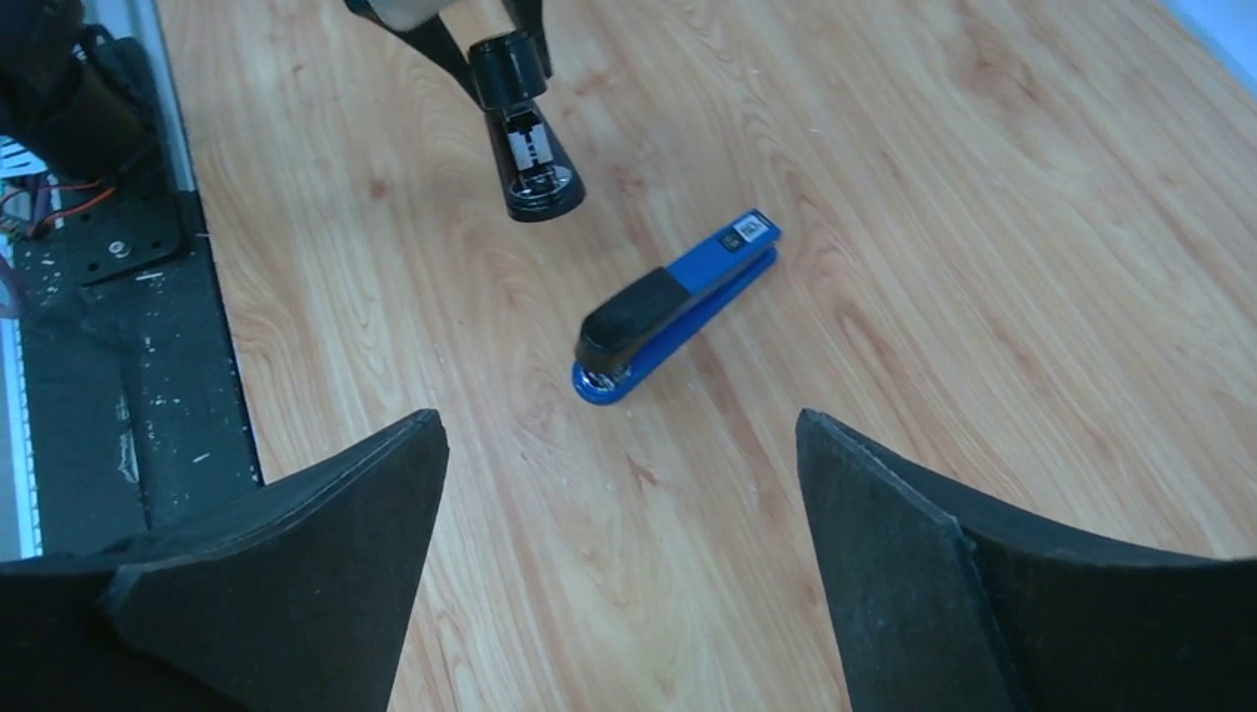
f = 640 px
How long is the blue stapler at its longest point? Tell me briefly.
I'd say 15.0 cm.
distance the rounded black cap at (509, 74) and the blue stapler at (648, 319)
Tell me briefly.
It's about 13.6 cm.
